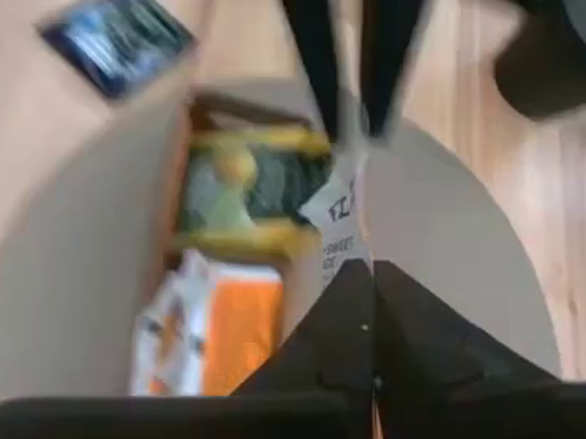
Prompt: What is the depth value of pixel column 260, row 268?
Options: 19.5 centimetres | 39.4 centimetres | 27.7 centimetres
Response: 27.7 centimetres

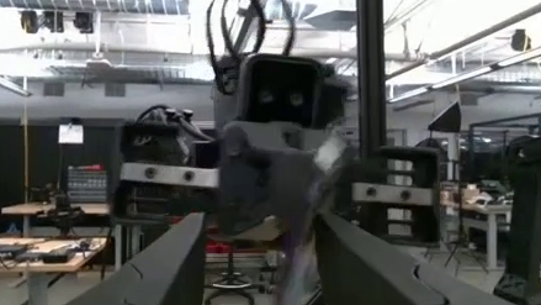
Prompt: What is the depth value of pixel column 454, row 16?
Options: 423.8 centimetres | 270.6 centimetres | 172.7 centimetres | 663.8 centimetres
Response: 423.8 centimetres

